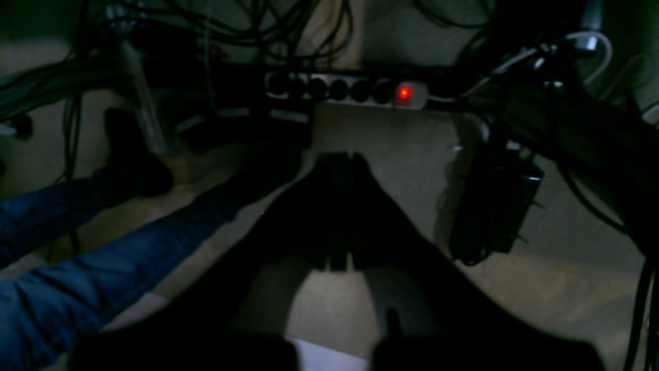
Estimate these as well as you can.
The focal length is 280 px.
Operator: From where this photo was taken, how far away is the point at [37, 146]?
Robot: approximately 92.3 centimeters
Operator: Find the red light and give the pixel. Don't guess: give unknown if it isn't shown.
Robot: [404, 93]
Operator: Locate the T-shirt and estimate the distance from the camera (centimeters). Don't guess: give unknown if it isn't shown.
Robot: unknown
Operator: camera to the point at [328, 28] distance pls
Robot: approximately 52.7 centimeters
